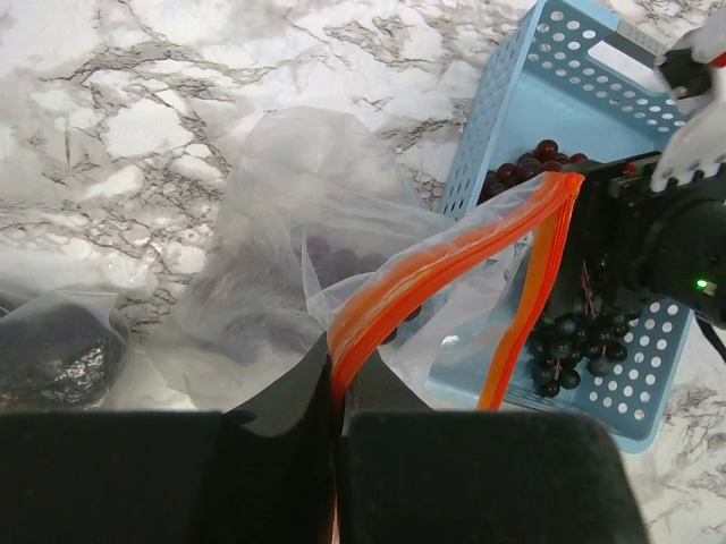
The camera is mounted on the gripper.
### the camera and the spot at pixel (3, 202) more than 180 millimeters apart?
yes

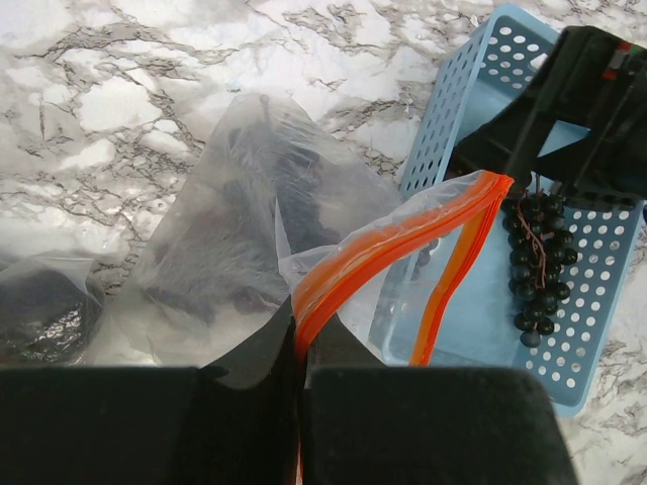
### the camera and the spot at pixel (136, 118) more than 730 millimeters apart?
no

